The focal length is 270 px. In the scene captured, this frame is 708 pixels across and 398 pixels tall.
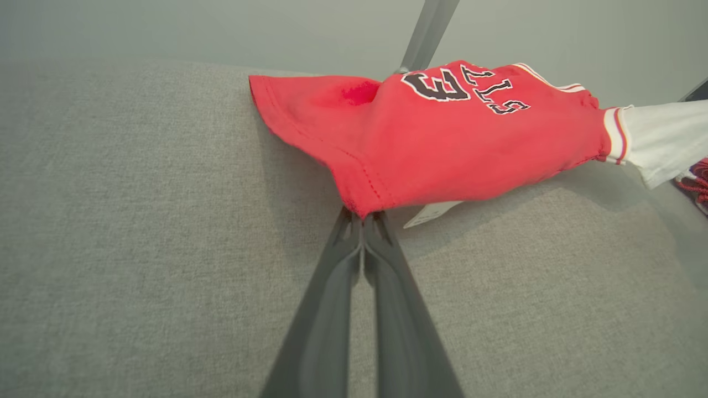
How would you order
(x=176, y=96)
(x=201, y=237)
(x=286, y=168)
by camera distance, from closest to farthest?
(x=201, y=237) < (x=286, y=168) < (x=176, y=96)

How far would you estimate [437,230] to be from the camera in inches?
8.01

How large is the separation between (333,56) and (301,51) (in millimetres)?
69

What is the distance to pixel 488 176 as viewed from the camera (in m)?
0.198

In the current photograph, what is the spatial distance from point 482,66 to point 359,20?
0.352 meters

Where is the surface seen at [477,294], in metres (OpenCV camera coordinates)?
(0.083, 0.070, 0.180)

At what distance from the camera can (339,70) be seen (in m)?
0.613

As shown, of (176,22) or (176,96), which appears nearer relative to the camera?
(176,96)

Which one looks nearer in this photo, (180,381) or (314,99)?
(180,381)

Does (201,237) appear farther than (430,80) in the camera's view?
No

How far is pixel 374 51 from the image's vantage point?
0.596 m

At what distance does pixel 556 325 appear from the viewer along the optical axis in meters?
0.181

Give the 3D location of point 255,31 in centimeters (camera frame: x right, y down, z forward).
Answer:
(-18.8, -30.7, 51.1)

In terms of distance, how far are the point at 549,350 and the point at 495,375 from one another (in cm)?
4.7

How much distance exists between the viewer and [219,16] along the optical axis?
47.9cm

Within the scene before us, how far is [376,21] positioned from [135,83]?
0.468 m

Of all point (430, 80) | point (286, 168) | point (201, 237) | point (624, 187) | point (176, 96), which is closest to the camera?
point (201, 237)

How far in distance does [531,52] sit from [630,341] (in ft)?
2.393

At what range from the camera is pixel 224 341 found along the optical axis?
134 mm

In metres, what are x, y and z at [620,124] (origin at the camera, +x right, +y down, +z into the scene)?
(0.272, -0.068, 0.263)

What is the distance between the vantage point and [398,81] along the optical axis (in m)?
0.240

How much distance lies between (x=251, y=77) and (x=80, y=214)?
16.6 cm

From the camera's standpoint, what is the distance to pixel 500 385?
0.152m
